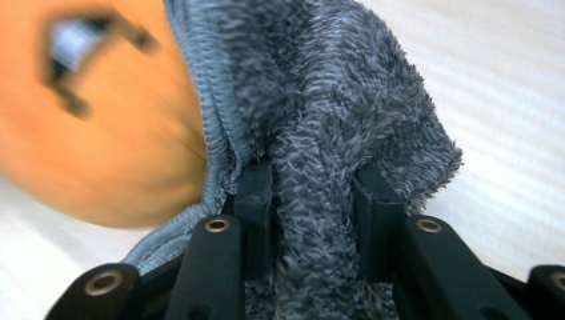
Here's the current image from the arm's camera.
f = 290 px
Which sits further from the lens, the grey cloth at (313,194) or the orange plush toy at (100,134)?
It's the orange plush toy.
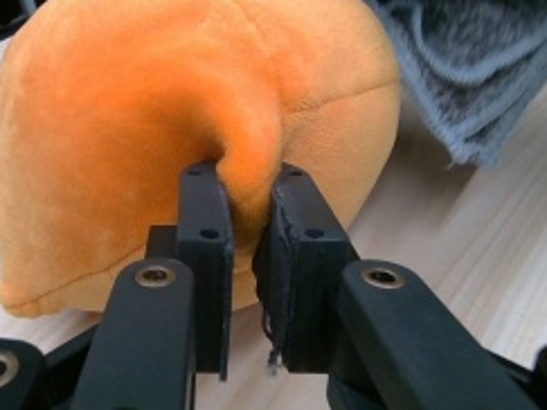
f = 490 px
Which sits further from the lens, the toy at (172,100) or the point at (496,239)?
It's the point at (496,239).
